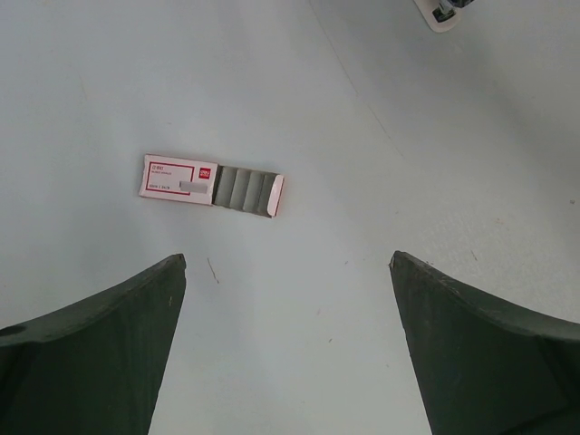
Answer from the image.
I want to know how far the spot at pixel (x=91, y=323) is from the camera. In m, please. ~0.080 meters
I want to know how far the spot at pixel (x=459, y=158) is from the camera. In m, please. ~0.332 meters
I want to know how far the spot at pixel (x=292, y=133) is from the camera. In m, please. ~0.337 meters
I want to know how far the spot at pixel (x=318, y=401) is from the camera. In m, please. ~0.318 meters
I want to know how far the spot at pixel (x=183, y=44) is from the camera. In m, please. ~0.345 meters
